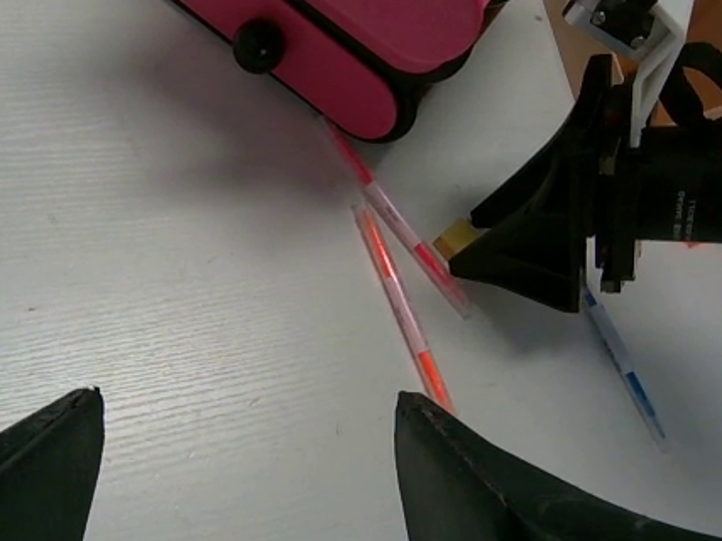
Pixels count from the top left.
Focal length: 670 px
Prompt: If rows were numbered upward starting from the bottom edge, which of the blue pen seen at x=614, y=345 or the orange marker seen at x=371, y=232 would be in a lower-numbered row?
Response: the blue pen

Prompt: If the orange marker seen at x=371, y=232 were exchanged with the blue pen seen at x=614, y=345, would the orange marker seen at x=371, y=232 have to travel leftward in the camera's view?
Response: no

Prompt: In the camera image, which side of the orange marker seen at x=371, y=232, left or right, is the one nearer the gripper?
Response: left

